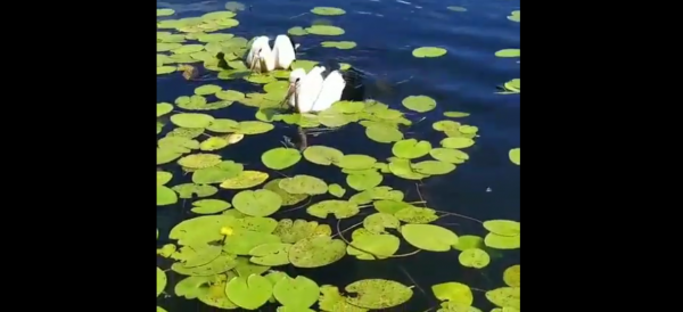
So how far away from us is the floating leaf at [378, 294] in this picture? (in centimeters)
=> Approx. 435.5 centimeters
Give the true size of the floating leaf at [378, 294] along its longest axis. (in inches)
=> Approx. 10.5 inches
